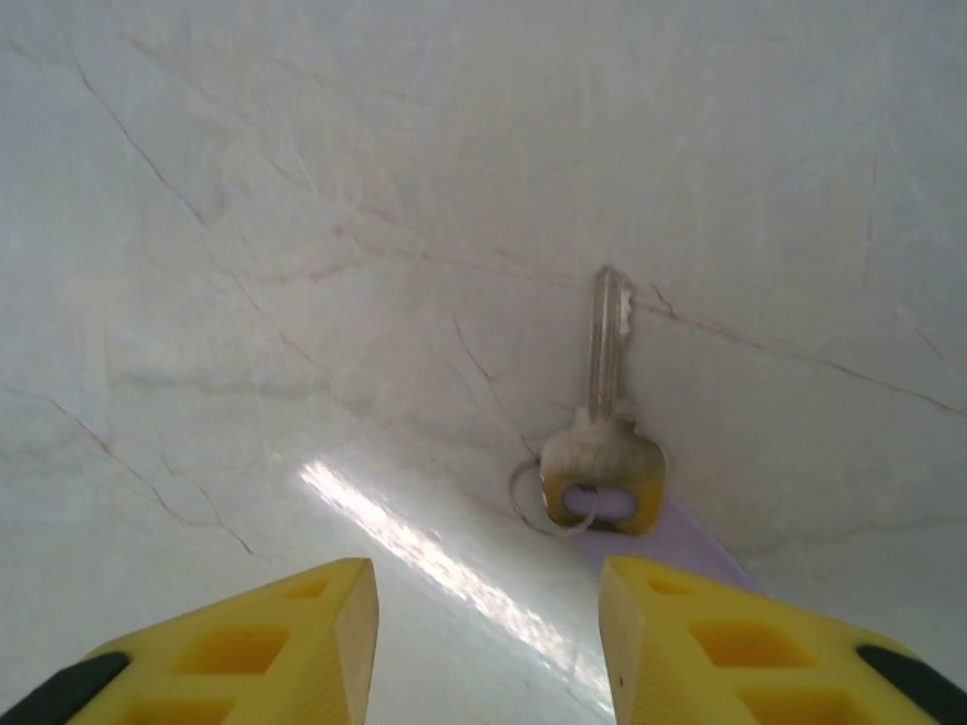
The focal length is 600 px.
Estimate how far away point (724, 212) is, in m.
0.11
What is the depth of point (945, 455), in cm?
10.6
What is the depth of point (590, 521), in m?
0.12
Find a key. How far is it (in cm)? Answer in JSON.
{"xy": [599, 453], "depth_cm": 12.2}
